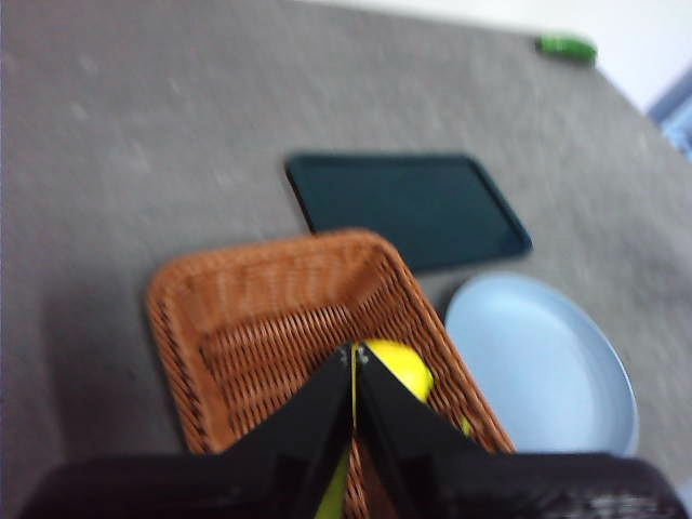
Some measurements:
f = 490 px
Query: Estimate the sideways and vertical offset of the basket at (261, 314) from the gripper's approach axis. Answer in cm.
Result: In gripper coordinates, pointing the fingers straight at the basket at (261, 314) calls for a shift of 7.3 cm left and 10.3 cm down.
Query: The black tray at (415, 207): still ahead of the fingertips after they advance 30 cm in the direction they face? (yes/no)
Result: Yes.
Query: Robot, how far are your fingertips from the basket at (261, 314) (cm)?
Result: My estimate: 26.4 cm.
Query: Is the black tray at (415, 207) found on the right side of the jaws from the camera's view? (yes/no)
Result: Yes.
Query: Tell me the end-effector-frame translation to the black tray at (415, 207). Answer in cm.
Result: Shift 6.8 cm right, 6.3 cm down and 41.3 cm forward.
